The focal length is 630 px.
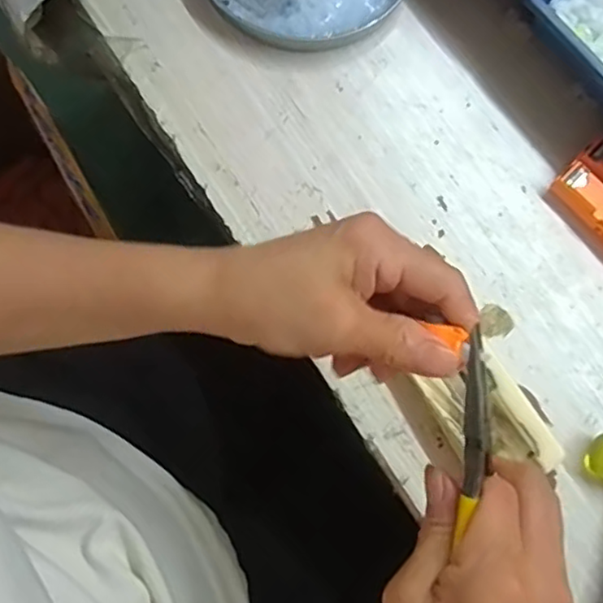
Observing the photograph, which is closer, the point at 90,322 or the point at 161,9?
the point at 90,322

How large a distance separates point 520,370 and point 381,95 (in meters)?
0.19

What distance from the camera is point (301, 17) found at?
1.235 ft

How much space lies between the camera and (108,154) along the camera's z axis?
1007 mm

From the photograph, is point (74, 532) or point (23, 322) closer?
point (23, 322)

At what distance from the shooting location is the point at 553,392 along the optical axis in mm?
367

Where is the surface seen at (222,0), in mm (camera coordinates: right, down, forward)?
(-51, -193, 387)

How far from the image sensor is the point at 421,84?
0.39m

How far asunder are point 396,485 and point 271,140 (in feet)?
0.69

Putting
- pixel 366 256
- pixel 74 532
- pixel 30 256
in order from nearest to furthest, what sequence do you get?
1. pixel 366 256
2. pixel 30 256
3. pixel 74 532

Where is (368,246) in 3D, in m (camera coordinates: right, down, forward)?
(0.026, -0.021, 0.239)

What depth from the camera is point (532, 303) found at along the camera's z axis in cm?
37.0

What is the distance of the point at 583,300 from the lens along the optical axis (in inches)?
14.66

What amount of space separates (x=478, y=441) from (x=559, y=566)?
0.05m

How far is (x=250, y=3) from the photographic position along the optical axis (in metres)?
0.39

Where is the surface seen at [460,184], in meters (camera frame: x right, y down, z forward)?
(0.098, -0.073, 0.381)

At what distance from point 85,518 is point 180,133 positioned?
220mm

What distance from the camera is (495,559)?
0.24 m

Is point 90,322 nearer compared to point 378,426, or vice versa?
point 90,322

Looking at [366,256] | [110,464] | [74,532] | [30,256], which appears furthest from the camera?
[110,464]

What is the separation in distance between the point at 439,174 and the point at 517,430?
0.15 meters

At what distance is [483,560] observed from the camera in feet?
0.78

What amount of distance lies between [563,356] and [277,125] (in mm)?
218
